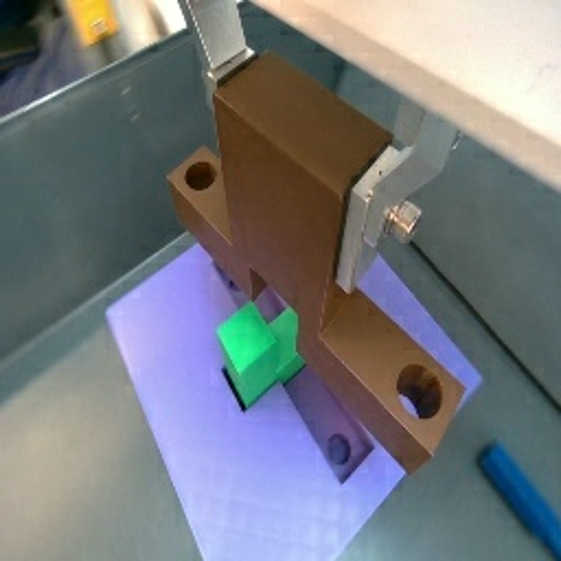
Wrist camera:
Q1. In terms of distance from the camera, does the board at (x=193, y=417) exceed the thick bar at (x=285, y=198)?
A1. Yes

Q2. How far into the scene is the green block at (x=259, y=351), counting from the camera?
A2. Approx. 22.8 centimeters

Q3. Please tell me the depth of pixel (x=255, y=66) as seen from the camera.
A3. Approx. 13.2 centimeters

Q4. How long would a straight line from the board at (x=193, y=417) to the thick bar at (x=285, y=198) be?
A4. Approx. 18.5 centimeters

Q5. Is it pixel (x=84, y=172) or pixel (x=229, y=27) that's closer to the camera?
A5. Pixel (x=229, y=27)

